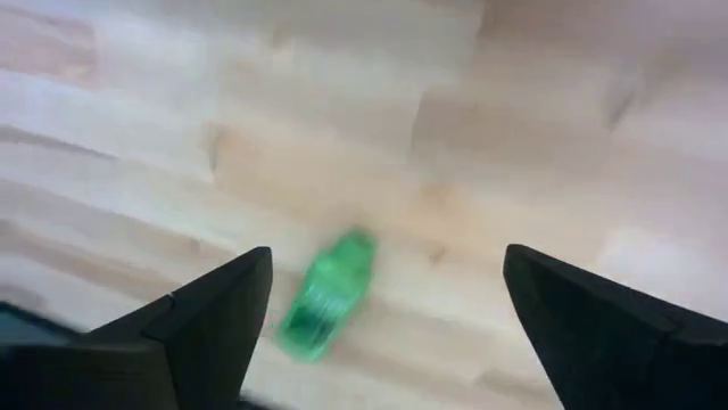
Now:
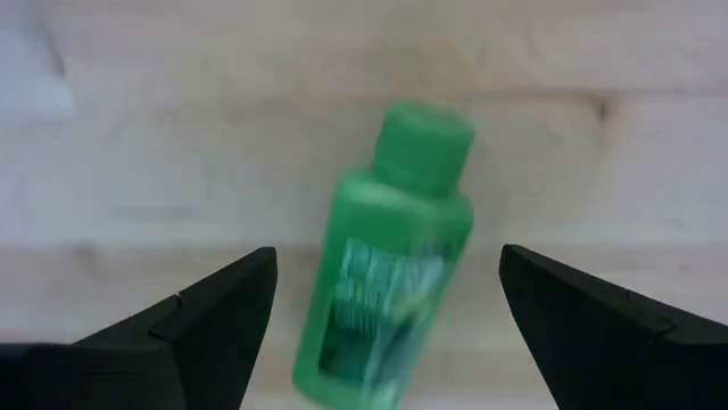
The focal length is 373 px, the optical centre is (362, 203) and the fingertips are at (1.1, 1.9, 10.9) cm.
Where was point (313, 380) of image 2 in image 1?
[286, 339]
